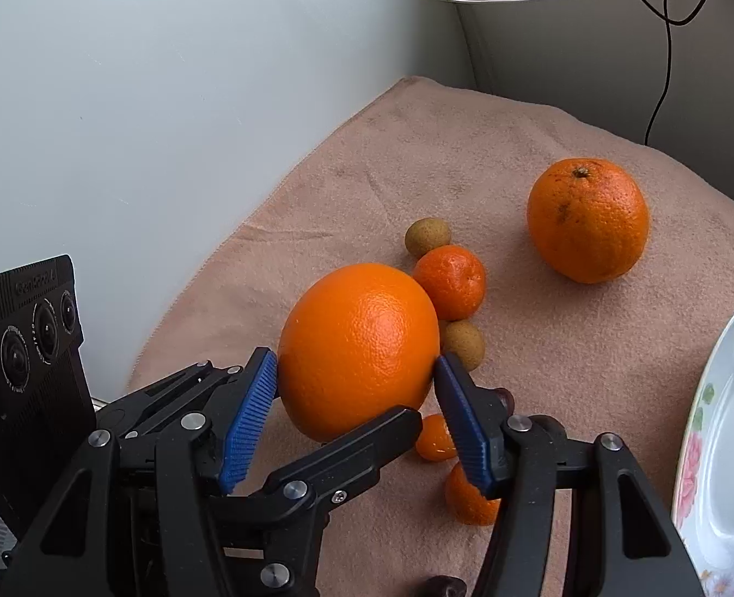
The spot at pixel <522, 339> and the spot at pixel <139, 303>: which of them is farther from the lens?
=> The spot at pixel <139, 303>.
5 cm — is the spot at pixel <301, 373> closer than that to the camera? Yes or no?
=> No.
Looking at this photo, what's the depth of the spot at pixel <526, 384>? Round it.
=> 16 cm.
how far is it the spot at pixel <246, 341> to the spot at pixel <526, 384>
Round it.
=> 19 cm.
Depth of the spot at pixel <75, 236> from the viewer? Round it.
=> 18 cm.
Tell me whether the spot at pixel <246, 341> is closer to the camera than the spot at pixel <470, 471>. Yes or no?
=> No.
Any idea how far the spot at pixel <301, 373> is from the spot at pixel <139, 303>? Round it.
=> 22 cm.
